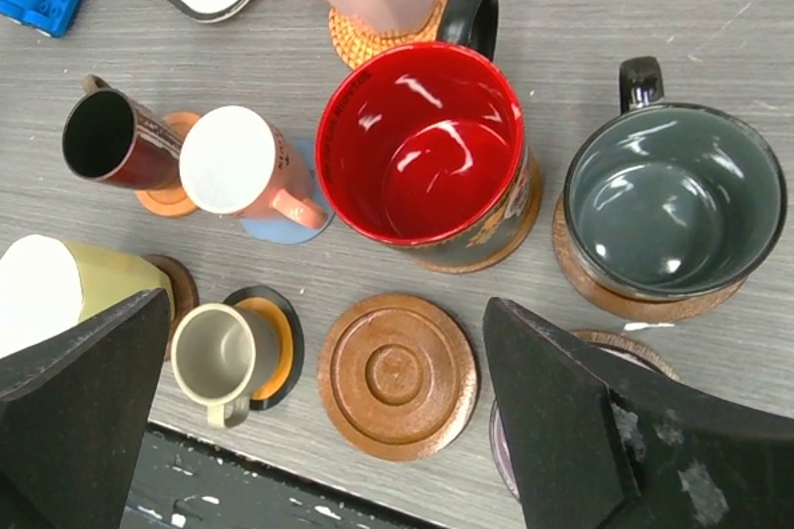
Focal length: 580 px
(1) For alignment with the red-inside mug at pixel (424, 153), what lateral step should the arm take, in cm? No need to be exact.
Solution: 6 to the right
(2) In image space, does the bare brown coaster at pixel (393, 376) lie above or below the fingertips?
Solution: below
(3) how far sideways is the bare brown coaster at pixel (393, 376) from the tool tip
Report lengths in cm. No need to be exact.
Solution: 4 to the right
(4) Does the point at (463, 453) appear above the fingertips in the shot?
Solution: no
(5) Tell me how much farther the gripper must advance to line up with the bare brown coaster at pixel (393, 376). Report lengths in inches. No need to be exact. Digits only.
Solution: 4
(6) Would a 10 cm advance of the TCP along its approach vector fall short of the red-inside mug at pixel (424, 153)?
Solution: yes
